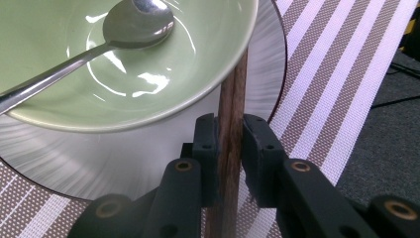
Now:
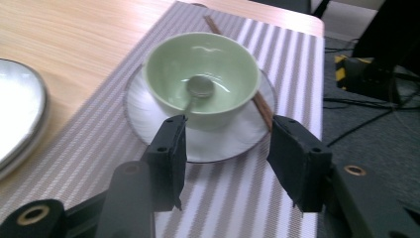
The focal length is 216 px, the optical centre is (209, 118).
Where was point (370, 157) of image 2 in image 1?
[392, 139]
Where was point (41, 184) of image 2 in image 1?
out of view
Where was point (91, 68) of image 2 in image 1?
out of view
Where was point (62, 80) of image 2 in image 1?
out of view
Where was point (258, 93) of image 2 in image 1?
[249, 67]
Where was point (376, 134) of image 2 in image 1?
[413, 115]
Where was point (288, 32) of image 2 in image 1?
out of view
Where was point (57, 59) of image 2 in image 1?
out of view
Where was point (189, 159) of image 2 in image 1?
[61, 181]
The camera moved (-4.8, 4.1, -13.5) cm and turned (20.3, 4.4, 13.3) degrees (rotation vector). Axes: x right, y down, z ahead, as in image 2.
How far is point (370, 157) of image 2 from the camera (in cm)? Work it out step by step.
Same point in image 1: (392, 139)
Lens distortion: small
Corrected for the turn = (392, 139) rotated by (-20.3, -4.4, -13.3) degrees = (384, 174)
Shift in y = 174 - 157 = 17 px
Pixels from centre = 174 - 118 = 56 px
Depth = (focal length · move down - pixels from centre · move ahead) / shift = (216 · 4.1 - 56 · (-13.5)) / 17 = (885.6 - (-756)) / 17 = 1641.6 / 17 = 96.6 cm
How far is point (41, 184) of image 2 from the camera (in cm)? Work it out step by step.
Same point in image 1: out of view, so can't triangulate
Depth ≈ 21.8 cm
